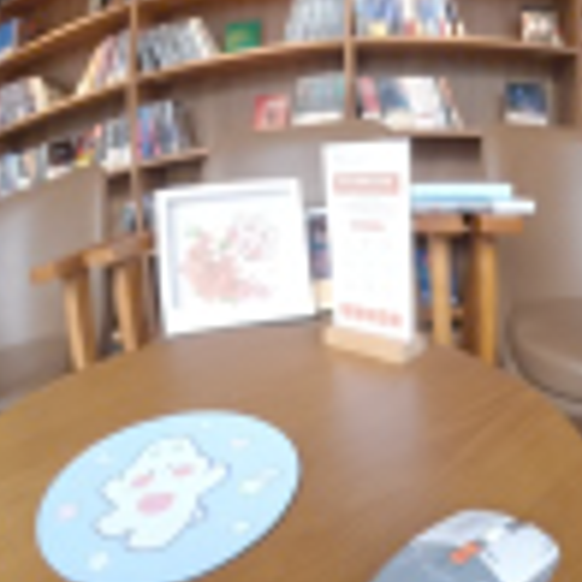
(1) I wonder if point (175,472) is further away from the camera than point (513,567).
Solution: Yes
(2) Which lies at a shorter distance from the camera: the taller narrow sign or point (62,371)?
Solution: The taller narrow sign
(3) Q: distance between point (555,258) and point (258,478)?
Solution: Approximately 93.4 centimeters
